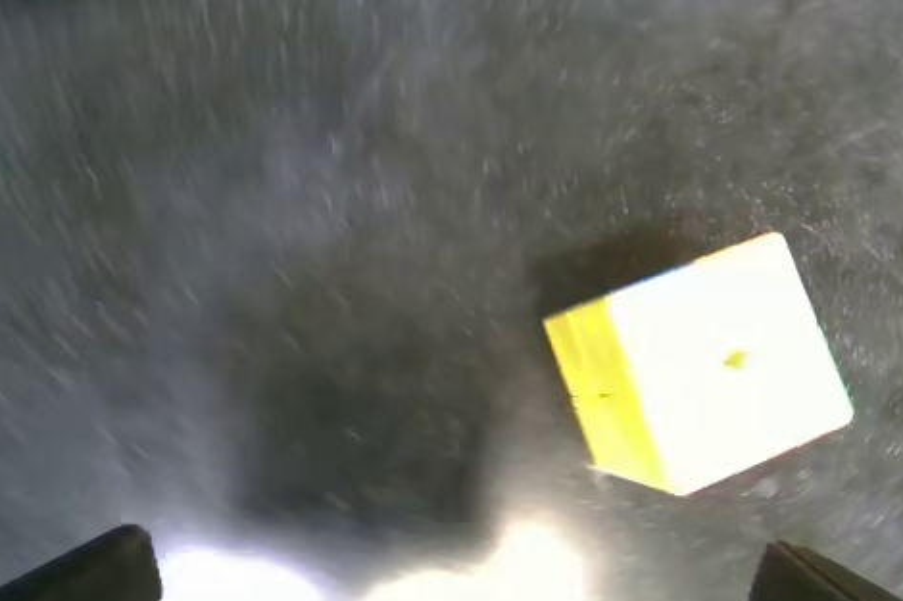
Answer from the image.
**lateral delta fingertips to the cube at [698, 365]
[A] left 5.8 centimetres
[B] right 5.8 centimetres**
B

**If I'm looking through this camera, how far away is the cube at [698, 365]?
[A] 30.4 centimetres
[B] 15.3 centimetres
[C] 119.3 centimetres
[D] 60.2 centimetres**
B

